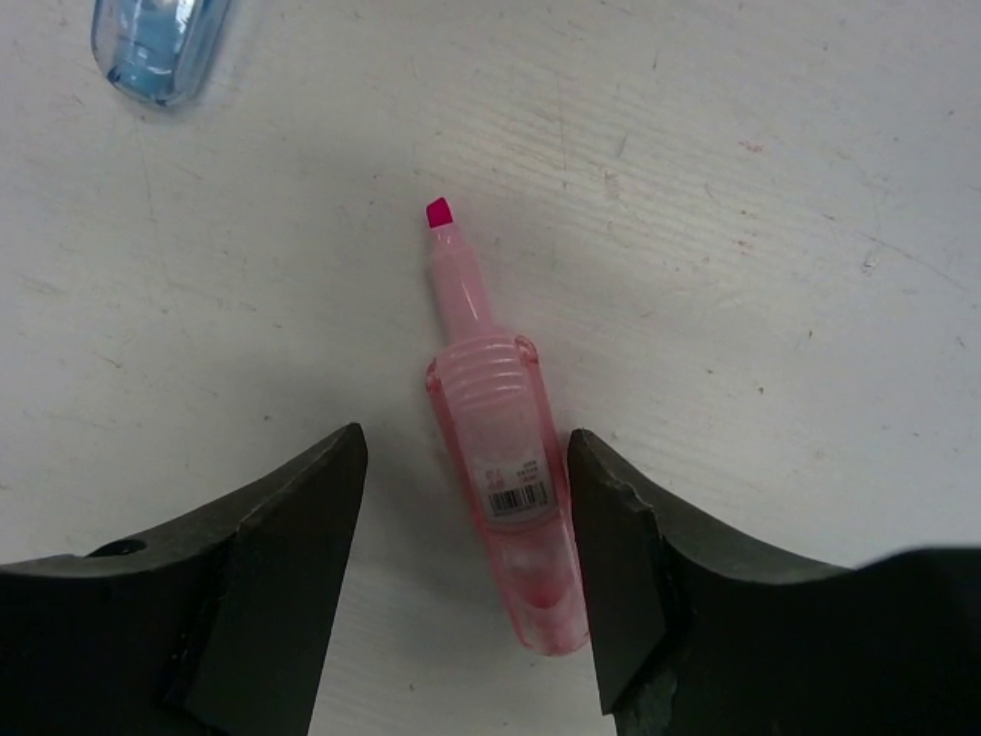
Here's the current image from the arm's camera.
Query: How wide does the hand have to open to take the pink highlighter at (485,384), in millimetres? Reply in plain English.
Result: Somewhere near 27 millimetres.
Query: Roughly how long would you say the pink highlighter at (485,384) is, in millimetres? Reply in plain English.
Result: Looks like 121 millimetres.
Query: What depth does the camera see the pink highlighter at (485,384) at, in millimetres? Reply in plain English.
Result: Approximately 138 millimetres.
